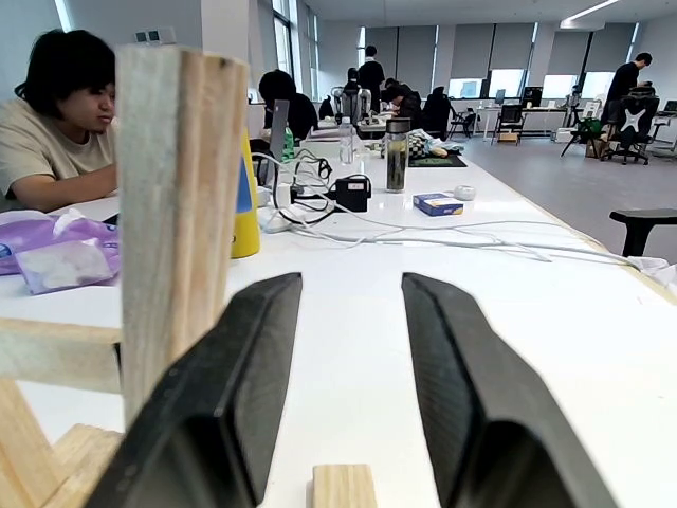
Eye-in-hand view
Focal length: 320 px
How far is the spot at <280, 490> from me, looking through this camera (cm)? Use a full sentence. From where the picture was taken, the spot at <280, 490> is about 19.1 centimetres away.
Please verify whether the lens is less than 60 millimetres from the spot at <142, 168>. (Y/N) N
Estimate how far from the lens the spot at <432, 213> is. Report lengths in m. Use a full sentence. The distance from the camera to the spot at <432, 213> is 0.614 metres.
